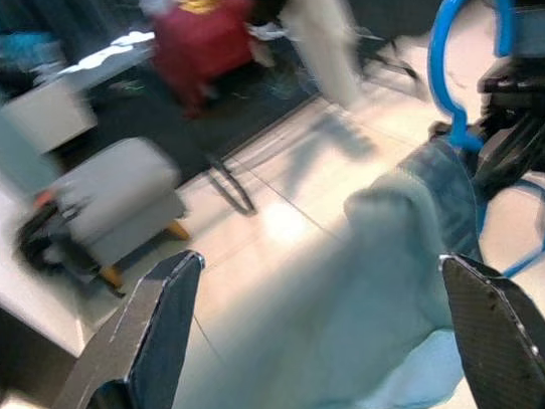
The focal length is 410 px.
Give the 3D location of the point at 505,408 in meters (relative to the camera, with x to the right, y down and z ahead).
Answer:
(0.044, 0.039, 0.075)

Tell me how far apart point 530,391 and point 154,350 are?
6.8 centimetres

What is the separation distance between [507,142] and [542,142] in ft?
0.066

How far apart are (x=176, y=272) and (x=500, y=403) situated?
0.071 meters

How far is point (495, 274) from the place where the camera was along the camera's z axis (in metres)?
0.090

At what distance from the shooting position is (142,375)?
0.071m

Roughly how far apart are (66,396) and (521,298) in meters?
0.086

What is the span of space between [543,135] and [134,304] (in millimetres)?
248

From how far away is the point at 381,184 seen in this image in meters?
0.246

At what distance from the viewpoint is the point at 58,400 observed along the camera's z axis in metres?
0.068

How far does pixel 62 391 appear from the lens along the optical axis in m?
0.070

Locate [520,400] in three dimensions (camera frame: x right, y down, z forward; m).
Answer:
(0.045, 0.035, 0.071)

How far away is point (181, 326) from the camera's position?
9.3 cm

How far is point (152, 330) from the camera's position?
0.077m

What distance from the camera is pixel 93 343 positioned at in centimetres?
7.6

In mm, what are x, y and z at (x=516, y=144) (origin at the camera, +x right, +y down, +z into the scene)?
(145, -36, 234)

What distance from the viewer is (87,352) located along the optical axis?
7.5cm
